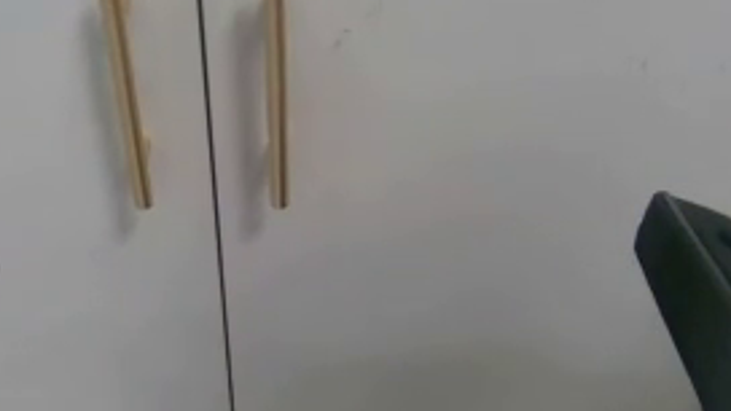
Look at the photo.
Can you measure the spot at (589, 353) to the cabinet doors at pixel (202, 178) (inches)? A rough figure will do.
12
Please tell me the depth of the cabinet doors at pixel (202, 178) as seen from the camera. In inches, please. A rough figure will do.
20
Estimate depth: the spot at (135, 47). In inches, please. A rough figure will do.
18
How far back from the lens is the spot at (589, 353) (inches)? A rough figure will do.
26
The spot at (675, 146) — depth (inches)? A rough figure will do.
21
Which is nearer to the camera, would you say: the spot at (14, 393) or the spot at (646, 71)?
spot at (646, 71)
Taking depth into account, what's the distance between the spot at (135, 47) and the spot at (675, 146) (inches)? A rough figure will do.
12
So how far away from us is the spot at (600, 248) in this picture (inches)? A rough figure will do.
23
